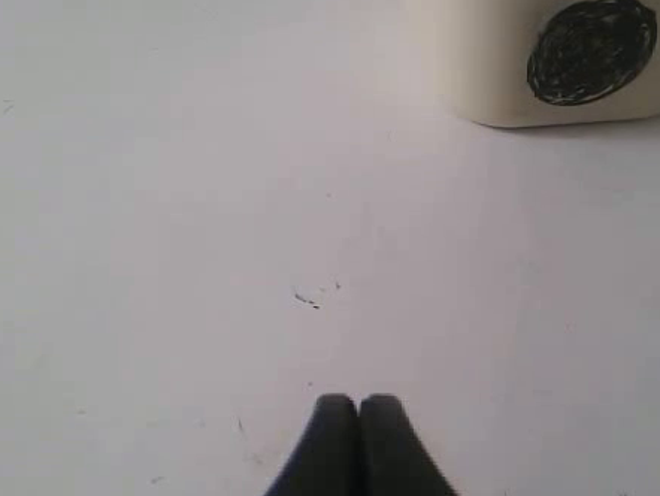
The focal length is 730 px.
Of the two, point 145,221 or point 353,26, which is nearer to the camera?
point 145,221

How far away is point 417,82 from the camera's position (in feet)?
1.566

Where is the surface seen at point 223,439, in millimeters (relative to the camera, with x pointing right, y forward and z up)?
(-40, 280, -73)

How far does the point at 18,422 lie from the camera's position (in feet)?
0.948

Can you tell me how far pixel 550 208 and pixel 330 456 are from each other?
1.027 feet

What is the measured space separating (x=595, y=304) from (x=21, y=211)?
0.288 metres

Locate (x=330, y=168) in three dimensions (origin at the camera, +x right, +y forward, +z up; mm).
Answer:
(0, 411, 45)

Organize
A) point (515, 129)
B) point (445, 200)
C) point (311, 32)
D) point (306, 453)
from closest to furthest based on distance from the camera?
point (306, 453) < point (445, 200) < point (515, 129) < point (311, 32)

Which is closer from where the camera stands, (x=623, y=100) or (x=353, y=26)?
(x=623, y=100)

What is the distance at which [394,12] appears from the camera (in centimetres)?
55.2

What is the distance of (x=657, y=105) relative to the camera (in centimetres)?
42.6

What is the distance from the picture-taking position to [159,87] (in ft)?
1.576

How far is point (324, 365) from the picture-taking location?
1.003ft

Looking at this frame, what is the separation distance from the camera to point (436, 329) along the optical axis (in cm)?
31.9

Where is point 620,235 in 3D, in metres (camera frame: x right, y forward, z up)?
(0.144, 0.364, 0.006)

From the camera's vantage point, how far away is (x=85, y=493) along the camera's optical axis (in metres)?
0.265

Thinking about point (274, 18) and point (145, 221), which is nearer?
point (145, 221)

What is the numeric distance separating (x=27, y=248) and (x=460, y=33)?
0.249 m

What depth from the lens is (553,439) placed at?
0.276 metres

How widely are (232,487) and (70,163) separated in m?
0.231

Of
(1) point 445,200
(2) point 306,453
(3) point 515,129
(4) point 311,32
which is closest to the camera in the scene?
(2) point 306,453

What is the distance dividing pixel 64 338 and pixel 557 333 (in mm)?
212

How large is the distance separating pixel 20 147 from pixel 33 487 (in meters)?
0.230
